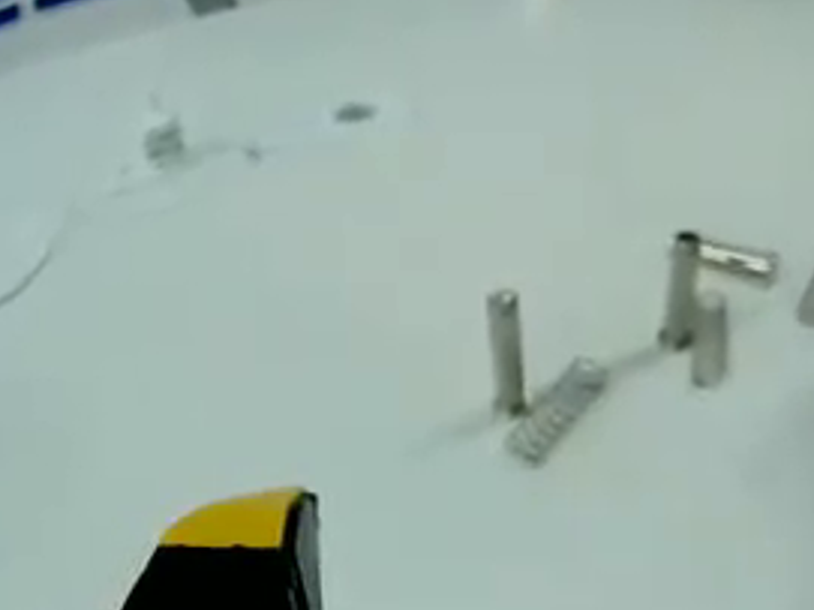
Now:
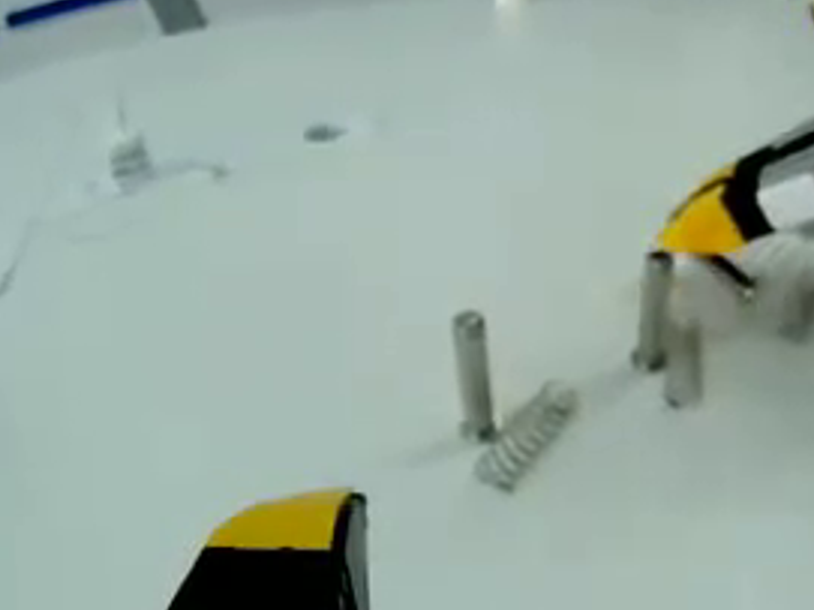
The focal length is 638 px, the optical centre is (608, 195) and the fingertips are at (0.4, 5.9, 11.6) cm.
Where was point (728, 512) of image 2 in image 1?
[751, 491]
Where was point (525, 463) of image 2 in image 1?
[553, 437]
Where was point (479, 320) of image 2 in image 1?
[512, 297]
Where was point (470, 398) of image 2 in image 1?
[502, 374]
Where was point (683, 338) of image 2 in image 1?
[710, 317]
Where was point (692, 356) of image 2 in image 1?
[718, 335]
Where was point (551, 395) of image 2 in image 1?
[579, 372]
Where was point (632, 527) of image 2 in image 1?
[656, 503]
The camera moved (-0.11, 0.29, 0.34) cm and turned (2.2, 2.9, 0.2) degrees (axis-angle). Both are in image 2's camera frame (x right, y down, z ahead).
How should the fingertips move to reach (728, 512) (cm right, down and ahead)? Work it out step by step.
In image 1: (751, 491)
Lens distortion: too large to triangulate
Depth ~ 21.2 cm
Right of the camera ~ 4.4 cm
Down from the camera ~ 11.7 cm
From the fingertips = (right, down, depth) - fingertips = (4.4, 11.7, 21.2) - (0.4, 5.9, 11.6) = (4.0, 5.8, 9.6) cm
Would the fingertips close on that exact spot? no
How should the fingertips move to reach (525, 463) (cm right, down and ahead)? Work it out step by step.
In image 1: (553, 437)
Lens distortion: too large to triangulate
Depth ~ 23.0 cm
Right of the camera ~ -3.2 cm
Down from the camera ~ 10.4 cm
From the fingertips = (right, down, depth) - fingertips = (-3.2, 10.4, 23.0) - (0.4, 5.9, 11.6) = (-3.6, 4.5, 11.4) cm
Would the fingertips close on that exact spot? no
